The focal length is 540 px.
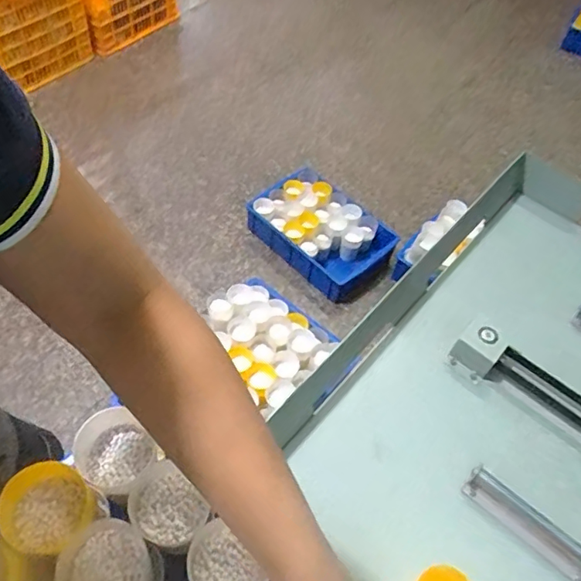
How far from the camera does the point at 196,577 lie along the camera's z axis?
0.417 m

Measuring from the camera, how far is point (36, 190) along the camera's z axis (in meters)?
0.242

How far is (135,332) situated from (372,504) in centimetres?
55.4

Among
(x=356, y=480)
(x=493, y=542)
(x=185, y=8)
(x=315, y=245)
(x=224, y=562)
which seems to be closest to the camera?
(x=224, y=562)

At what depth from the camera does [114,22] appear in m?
1.887

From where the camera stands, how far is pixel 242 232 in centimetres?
158.6

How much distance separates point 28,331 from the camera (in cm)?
137.0

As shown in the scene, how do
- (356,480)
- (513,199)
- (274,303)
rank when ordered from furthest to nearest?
1. (274,303)
2. (513,199)
3. (356,480)

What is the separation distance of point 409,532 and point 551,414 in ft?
0.839

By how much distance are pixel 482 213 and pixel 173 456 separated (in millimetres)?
950

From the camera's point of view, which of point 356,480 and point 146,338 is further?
point 356,480

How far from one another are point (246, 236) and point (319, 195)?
244 millimetres

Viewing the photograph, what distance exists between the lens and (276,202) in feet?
5.124

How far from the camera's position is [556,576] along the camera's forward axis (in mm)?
633

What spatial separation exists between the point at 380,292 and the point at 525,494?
91.1cm

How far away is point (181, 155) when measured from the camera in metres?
1.754

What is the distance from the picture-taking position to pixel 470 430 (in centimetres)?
70.5

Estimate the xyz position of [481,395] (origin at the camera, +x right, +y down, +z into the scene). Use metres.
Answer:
(0.268, 0.147, 0.755)

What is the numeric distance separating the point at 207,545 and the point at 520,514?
0.415m

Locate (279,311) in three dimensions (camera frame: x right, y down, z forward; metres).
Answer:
(-0.025, 0.048, 1.224)

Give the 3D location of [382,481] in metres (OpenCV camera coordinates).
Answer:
(0.126, 0.262, 0.736)

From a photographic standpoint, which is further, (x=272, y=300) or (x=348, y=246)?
(x=348, y=246)

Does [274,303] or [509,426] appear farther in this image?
[274,303]
